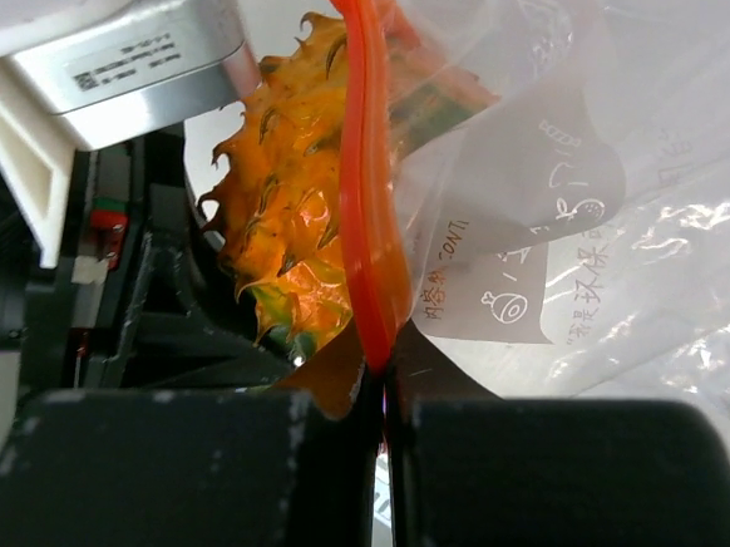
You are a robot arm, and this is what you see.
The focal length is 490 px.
As the crow flies, the surface at (562,497) to the surface at (479,44) is 30 cm.
Given the surface at (102,290) and the surface at (479,44), the farther one from the lens is the surface at (479,44).
The range from the camera to the surface at (562,497) is 3 cm.
Out of the surface at (75,321) and the surface at (563,427), closest to the camera is the surface at (563,427).
The surface at (42,281) lies at roughly 13 cm from the camera.
In camera coordinates, the surface at (50,313) has a depth of 13 cm.
distance from the surface at (563,427) to the surface at (102,290) is roughly 14 cm
Straight-line distance, the surface at (42,281) to the surface at (50,313): 1 cm.
